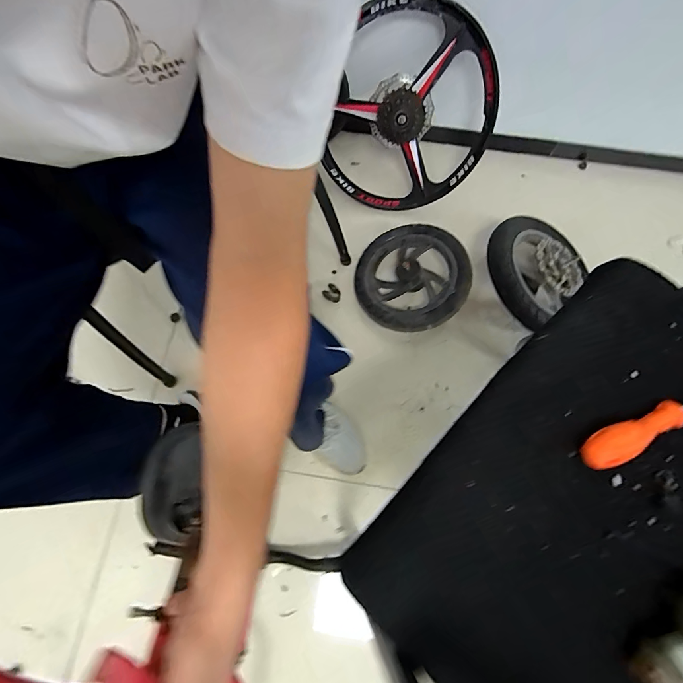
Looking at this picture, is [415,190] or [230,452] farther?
[415,190]

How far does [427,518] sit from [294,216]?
281 millimetres

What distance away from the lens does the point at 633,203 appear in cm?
106.7

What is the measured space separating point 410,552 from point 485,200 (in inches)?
38.13

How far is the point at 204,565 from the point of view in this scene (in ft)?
0.840

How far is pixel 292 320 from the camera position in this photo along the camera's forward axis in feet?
0.837

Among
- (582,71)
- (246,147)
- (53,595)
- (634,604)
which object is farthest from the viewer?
(53,595)

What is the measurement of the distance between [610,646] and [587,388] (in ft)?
0.729

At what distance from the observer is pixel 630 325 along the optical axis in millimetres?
390

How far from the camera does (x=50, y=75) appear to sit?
0.704ft

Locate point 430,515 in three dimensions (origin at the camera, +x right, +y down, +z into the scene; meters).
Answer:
(0.081, 0.158, 0.336)

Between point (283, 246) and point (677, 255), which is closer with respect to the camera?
point (283, 246)

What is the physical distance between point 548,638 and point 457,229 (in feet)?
3.030

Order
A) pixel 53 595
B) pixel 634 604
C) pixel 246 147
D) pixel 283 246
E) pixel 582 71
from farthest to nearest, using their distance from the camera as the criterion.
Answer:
pixel 53 595
pixel 582 71
pixel 634 604
pixel 283 246
pixel 246 147

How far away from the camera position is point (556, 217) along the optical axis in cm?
94.2

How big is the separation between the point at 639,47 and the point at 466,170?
50.1cm

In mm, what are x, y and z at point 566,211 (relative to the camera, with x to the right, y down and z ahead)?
(576, -333, 947)

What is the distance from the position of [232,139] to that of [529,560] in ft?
1.335

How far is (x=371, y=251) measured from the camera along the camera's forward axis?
891mm

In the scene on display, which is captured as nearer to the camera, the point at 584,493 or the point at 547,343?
the point at 584,493

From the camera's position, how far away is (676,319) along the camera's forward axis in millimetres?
393

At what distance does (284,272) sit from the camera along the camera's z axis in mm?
251

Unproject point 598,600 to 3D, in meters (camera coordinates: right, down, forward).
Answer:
(0.226, 0.228, 0.325)
